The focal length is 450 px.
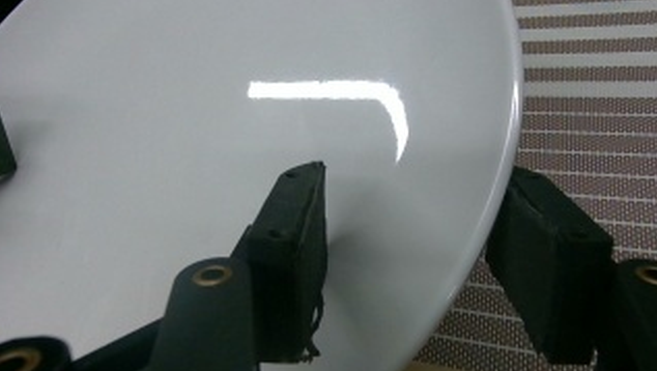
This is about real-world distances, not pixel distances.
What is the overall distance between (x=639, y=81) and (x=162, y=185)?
0.795 feet

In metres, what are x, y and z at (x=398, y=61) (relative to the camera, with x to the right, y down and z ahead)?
(0.020, -0.036, 0.127)

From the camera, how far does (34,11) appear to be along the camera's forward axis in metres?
0.187

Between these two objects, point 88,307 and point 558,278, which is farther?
point 88,307

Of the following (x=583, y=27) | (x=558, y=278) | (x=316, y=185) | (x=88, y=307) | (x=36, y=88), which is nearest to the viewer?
(x=558, y=278)

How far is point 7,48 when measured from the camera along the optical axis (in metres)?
0.183

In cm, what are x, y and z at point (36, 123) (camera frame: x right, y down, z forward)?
(-10.9, -2.4, 17.9)

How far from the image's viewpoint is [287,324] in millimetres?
74

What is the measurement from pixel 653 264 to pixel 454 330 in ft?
0.467

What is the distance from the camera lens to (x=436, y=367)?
19.4 cm

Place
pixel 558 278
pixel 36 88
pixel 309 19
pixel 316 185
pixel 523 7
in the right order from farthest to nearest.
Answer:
pixel 523 7, pixel 36 88, pixel 309 19, pixel 316 185, pixel 558 278

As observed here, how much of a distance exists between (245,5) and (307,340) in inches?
5.40

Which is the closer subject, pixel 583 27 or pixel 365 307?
pixel 365 307

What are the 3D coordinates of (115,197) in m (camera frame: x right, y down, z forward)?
(-0.072, 0.004, 0.159)

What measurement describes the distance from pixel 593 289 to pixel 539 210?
0.015m

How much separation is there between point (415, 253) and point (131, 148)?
4.80 inches

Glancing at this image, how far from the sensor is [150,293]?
130mm

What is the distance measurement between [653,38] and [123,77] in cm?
27.6

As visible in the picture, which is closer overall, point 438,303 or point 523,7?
point 438,303

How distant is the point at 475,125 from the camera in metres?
0.094

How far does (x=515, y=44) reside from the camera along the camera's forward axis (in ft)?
0.304

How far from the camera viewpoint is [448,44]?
11.2 centimetres

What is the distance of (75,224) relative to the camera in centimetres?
15.6
